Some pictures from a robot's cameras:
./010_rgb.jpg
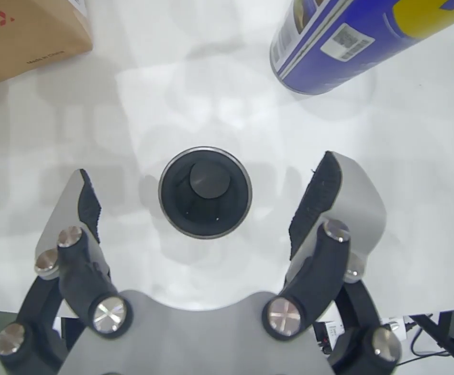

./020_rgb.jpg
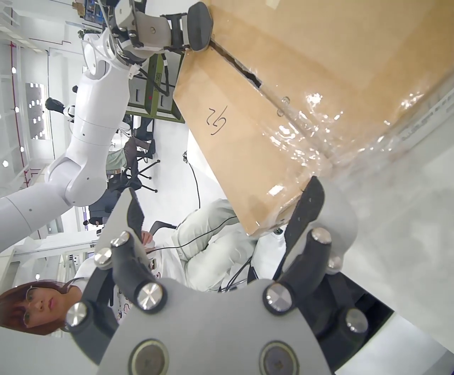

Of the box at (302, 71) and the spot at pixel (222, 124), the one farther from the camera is the spot at pixel (222, 124).
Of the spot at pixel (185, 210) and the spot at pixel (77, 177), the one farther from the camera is the spot at pixel (185, 210).
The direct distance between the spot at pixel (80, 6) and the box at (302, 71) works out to 241in.
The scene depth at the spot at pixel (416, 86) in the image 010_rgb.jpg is 7in.
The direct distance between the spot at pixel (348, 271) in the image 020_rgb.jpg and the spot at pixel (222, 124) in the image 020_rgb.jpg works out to 11in.
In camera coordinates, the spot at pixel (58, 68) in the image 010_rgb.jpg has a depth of 7in.
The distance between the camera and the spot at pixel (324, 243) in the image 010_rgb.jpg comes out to 3in.
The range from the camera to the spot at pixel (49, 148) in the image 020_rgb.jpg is 199in.
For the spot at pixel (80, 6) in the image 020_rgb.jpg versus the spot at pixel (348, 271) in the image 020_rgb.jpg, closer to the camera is the spot at pixel (348, 271) in the image 020_rgb.jpg.
